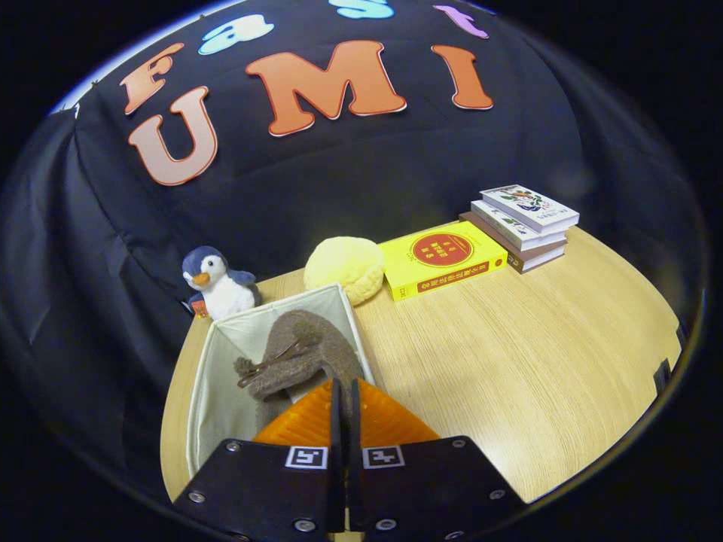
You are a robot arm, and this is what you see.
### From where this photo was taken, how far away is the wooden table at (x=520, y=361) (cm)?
28.7 cm

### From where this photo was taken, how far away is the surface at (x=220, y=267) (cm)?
46.9 cm

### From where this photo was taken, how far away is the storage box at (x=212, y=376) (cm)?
22.9 cm

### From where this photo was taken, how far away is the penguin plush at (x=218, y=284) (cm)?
47.3 cm

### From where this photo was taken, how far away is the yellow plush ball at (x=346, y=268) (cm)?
43.4 cm

